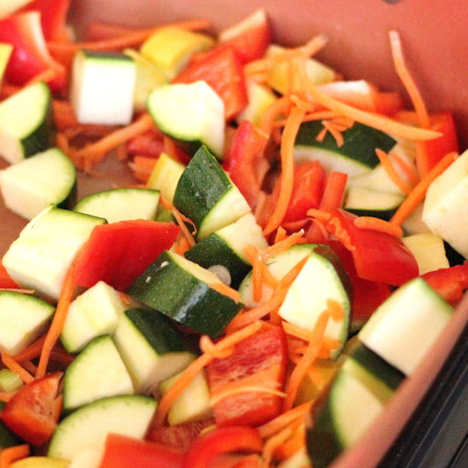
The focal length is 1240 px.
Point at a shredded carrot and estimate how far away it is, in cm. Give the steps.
Position in the image: (362, 114)
Edges: (297, 78), (435, 137)
Apparent span = √((435 - 297)² + (137 - 78)²) = 150 px
Actual span ≈ 4.7 cm
Distance from the camera = focal length · actual span / apparent span = 1240 · 4.7 / 150 = 38.9 cm
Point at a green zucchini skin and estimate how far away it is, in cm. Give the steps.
Position in the image: (183, 296)
Edges: (142, 273), (230, 320)
Apparent span = √((230 - 142)² + (320 - 273)²) = 100 px
Actual span ≈ 2.8 cm
Distance from the camera = focal length · actual span / apparent span = 1240 · 2.8 / 100 = 34.7 cm
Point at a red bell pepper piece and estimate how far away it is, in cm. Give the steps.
Position in the image: (122, 252)
Edges: (74, 274), (177, 225)
Apparent span = √((177 - 74)² + (274 - 225)²) = 114 px
Actual span ≈ 3.3 cm
Distance from the camera = focal length · actual span / apparent span = 1240 · 3.3 / 114 = 35.9 cm
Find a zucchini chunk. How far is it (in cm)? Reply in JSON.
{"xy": [464, 202], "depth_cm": 36.0}
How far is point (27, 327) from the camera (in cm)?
35.8
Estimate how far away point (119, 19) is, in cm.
45.1
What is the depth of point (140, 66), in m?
0.432
